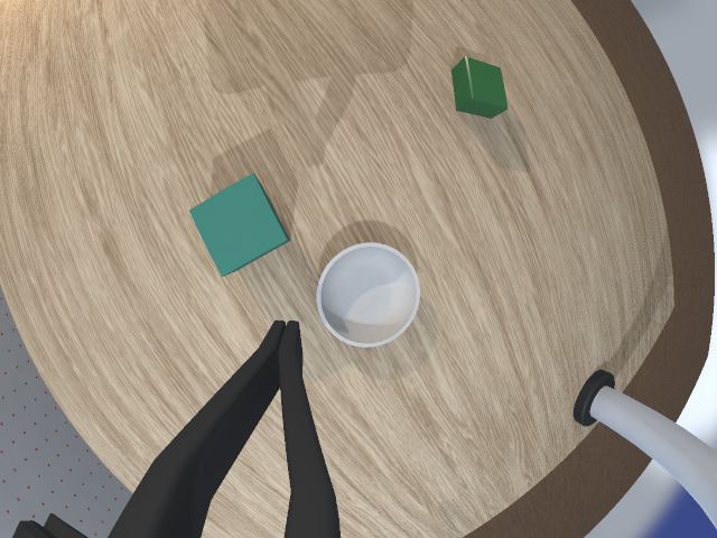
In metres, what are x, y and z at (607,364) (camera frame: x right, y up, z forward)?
(0.389, -0.149, 0.324)

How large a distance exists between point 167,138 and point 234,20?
13.3 cm

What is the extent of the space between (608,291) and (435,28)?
15.79 inches

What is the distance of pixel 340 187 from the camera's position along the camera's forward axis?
0.226 m

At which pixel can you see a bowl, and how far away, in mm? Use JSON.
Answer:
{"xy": [368, 295], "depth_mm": 233}

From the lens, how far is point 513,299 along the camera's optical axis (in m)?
0.268

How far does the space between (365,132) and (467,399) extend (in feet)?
0.895

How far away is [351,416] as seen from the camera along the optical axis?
245mm

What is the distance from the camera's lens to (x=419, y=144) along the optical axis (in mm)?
235

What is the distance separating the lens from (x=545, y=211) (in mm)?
269

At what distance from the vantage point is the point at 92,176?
7.05 inches

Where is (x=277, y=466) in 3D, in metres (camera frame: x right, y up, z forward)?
(-0.080, -0.194, 0.235)

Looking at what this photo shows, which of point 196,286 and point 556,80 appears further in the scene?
point 556,80

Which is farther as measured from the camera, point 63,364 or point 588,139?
point 588,139

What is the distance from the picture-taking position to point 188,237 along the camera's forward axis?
20.5cm

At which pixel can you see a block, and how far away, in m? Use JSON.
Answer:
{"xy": [239, 225], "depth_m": 0.168}

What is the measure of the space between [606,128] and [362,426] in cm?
51.1

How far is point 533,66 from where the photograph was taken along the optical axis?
0.256 m
